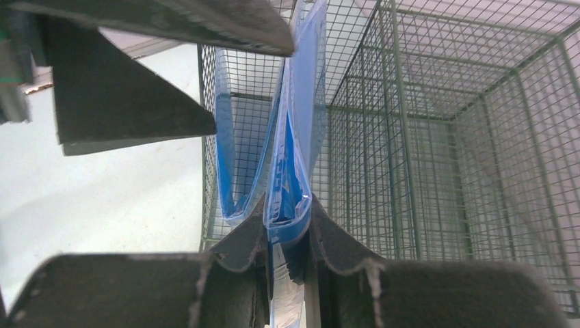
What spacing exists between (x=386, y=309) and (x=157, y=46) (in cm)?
59.1

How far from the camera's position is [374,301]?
3.3cm

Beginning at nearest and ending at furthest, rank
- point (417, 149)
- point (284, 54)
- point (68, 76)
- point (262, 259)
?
1. point (262, 259)
2. point (284, 54)
3. point (68, 76)
4. point (417, 149)

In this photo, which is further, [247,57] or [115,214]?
[247,57]

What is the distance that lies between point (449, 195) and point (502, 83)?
0.603 feet

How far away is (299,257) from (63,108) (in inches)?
5.30

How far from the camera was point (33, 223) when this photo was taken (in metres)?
0.393

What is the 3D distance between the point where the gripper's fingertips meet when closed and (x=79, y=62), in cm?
12.9

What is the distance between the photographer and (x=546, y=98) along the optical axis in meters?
0.380

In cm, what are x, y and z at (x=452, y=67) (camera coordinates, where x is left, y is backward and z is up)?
(-23.3, -42.6, 14.1)

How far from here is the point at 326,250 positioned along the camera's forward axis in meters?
0.079

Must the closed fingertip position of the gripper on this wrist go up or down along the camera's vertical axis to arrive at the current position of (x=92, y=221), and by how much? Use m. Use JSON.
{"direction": "down", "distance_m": 0.062}

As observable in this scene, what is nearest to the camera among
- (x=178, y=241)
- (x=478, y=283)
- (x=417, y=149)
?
(x=478, y=283)

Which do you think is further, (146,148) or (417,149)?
(417,149)

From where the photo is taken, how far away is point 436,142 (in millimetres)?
513

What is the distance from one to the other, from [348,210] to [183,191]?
24.5 cm

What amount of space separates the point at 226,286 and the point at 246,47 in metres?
0.080

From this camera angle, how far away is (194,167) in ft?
1.463

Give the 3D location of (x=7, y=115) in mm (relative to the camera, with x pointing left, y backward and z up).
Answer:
(107, -110, 18)

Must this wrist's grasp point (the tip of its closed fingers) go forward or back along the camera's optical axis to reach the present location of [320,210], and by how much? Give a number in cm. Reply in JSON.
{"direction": "back", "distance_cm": 3.6}

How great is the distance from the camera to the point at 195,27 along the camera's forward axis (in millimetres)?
85

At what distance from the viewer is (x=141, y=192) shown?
0.424 meters

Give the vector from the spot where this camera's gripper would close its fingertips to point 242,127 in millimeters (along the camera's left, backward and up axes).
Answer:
(79, -327, 76)

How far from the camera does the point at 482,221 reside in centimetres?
46.9

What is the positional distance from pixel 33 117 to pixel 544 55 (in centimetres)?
71.2

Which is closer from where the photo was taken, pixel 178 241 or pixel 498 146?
pixel 178 241

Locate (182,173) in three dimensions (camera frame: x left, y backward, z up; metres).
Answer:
(0.164, -0.440, -0.015)
